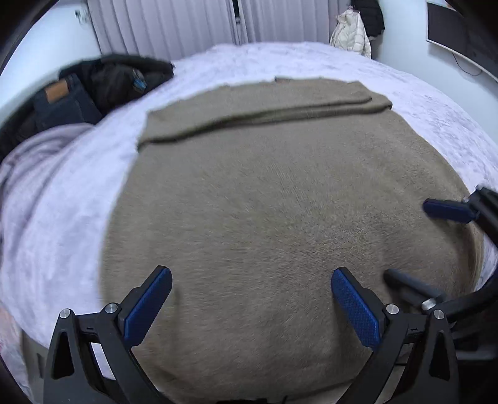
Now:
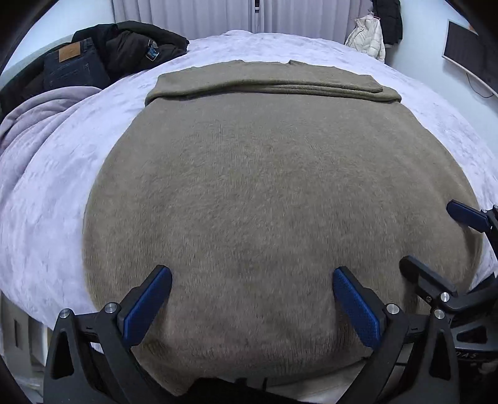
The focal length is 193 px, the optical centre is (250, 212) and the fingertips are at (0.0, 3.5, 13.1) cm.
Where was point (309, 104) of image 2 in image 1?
[299, 133]
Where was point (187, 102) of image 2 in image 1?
[178, 146]
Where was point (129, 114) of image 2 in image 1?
[123, 161]
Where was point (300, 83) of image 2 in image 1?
[287, 108]
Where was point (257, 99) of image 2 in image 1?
[246, 135]
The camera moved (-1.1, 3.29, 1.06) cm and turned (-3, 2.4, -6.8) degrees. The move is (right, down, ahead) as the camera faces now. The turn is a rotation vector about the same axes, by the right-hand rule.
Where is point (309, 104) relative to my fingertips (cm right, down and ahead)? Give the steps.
Match in image 1: (299, 133)
Lens distortion: too large to triangulate
Depth by eye ≈ 19.1 cm
Right of the camera ≈ 6.9 cm
Down from the camera ≈ -12.5 cm
Offset = (right, down, depth) - fingertips = (6.9, -12.5, 19.1) - (0.0, 3.5, 13.1) = (6.9, -16.0, 6.0) cm
If I closed now, would that point be between the fingertips? no
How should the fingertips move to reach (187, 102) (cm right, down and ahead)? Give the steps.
Match in image 1: (178, 146)
Lens distortion: too large to triangulate
Depth by eye ≈ 20.5 cm
Right of the camera ≈ -8.0 cm
Down from the camera ≈ -13.9 cm
Offset = (right, down, depth) - fingertips = (-8.0, -13.9, 20.5) - (0.0, 3.5, 13.1) = (-8.0, -17.4, 7.4) cm
If I closed now, would that point be between the fingertips? no
